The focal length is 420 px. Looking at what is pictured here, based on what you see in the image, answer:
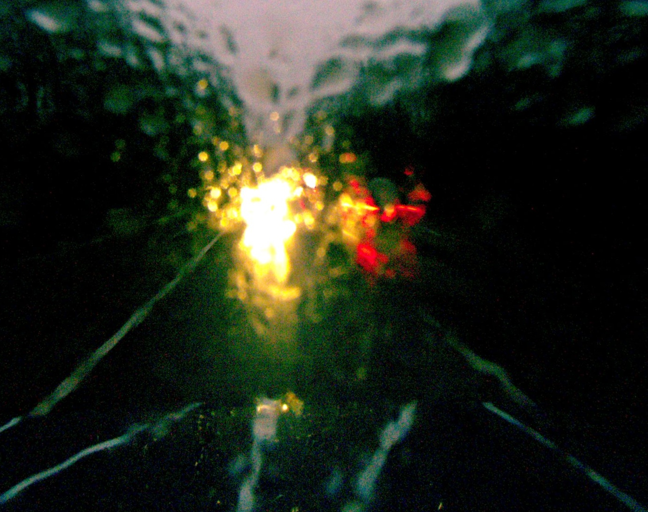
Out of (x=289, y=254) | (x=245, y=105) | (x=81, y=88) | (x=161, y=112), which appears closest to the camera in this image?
(x=289, y=254)

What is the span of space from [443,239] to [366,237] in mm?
2108

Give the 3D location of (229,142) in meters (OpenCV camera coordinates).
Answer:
(-17.36, -20.80, 75.24)

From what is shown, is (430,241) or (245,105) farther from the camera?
(245,105)

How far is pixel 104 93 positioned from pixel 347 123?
52.7 meters

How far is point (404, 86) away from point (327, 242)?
198 feet

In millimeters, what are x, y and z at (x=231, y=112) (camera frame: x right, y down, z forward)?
(-12022, -18671, 52914)

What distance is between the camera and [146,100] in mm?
36238

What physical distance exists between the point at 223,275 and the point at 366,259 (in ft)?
10.8

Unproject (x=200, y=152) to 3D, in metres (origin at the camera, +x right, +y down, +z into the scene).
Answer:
(-15.32, -12.76, 50.45)

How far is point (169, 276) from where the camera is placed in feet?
26.3

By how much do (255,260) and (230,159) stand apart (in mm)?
67515

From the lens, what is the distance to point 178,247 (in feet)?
38.6

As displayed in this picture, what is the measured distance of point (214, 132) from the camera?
62527 millimetres

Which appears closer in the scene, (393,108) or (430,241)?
(430,241)

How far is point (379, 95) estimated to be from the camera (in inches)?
2324

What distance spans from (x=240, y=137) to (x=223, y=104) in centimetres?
1786

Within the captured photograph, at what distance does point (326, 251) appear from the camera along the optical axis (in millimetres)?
10642

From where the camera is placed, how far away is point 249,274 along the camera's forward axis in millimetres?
8032

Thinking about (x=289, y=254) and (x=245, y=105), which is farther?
(x=245, y=105)

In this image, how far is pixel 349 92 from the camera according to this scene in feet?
205

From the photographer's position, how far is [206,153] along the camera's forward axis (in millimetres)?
56050

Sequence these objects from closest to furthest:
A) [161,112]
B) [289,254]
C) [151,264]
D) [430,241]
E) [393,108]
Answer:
[151,264], [289,254], [430,241], [161,112], [393,108]
